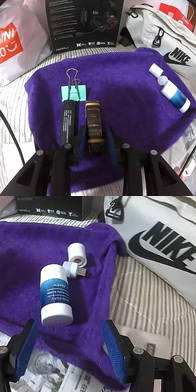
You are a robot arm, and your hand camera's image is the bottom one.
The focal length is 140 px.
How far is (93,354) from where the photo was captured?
12.2cm

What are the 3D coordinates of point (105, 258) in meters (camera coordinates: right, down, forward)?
(0.013, -0.055, 0.219)

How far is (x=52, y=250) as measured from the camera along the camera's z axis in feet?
0.81

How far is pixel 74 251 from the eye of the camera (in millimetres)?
212

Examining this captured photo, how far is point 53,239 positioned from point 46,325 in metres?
0.17

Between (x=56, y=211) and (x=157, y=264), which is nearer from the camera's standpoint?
(x=157, y=264)

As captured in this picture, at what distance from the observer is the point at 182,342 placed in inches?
7.17

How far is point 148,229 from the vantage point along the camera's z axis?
0.20m

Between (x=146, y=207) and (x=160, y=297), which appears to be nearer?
(x=146, y=207)

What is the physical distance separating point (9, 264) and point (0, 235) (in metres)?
0.11

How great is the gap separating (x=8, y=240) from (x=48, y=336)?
0.776 feet

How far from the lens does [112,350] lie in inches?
3.50

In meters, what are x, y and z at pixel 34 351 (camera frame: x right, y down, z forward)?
(-0.073, 0.071, 0.150)

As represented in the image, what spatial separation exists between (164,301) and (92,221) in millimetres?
264

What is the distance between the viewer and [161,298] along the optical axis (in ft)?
0.73

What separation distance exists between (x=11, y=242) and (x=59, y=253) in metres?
0.12

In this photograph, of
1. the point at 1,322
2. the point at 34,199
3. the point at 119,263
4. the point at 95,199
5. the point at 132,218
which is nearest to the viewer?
the point at 1,322

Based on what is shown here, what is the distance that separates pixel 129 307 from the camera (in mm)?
205

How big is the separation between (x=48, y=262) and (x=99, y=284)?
97mm

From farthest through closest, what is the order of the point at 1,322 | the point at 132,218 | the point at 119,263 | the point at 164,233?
the point at 119,263
the point at 132,218
the point at 164,233
the point at 1,322

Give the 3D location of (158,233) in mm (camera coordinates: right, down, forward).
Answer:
(96, -89, 192)

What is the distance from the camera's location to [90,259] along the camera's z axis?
239 millimetres

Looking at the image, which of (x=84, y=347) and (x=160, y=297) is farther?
(x=160, y=297)
